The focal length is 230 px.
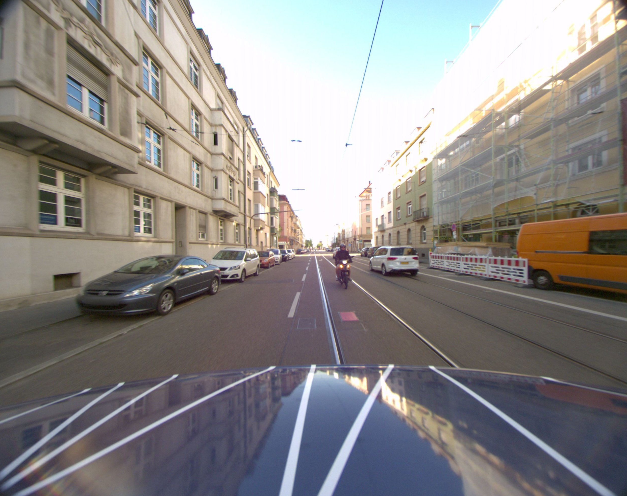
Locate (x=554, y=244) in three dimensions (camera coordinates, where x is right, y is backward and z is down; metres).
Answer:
(7.98, -7.62, -0.12)

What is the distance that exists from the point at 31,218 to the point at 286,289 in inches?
300

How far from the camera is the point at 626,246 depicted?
6.27 meters

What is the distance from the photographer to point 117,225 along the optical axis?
343 inches

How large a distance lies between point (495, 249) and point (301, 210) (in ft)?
58.1

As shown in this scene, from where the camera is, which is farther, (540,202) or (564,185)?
(540,202)

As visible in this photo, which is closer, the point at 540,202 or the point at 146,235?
the point at 146,235

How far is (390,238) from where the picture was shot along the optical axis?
3871 cm

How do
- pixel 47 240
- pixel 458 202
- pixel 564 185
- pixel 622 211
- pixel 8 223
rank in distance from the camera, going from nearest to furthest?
pixel 8 223
pixel 47 240
pixel 622 211
pixel 564 185
pixel 458 202

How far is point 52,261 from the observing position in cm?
658

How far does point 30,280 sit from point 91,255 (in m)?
1.75

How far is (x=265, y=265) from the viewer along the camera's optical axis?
19.1 metres

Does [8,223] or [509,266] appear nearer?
[8,223]

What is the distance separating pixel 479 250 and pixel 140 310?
49.5ft

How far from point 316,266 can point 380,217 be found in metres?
27.1

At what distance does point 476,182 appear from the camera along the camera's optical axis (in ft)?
59.4

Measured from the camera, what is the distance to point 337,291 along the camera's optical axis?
8649 mm

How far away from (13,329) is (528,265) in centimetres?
1473

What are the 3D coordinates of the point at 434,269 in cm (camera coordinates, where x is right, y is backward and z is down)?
(887, -1682, 159)

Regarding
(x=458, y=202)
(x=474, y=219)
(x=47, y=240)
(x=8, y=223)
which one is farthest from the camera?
(x=458, y=202)

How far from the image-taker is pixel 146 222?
1084 cm

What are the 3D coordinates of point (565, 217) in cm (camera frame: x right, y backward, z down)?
(1264, -1156, -153)

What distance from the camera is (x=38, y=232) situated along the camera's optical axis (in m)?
6.34
